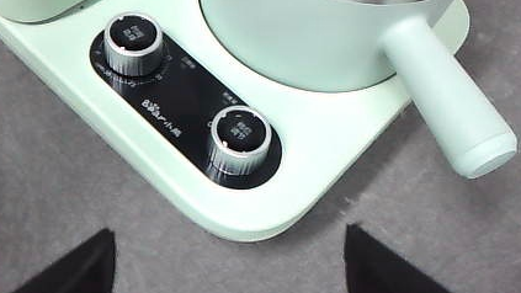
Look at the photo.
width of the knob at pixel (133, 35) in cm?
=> 3.2 centimeters
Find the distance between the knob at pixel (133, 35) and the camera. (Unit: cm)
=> 31.7 centimeters
